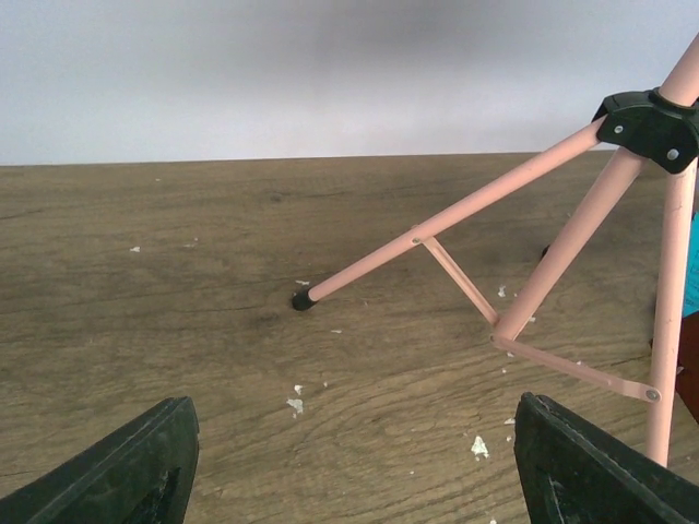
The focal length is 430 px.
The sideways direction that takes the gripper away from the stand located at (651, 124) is left.
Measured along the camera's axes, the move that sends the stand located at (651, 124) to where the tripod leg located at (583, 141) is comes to 2.8 cm left, 0.4 cm down and 1.9 cm forward.
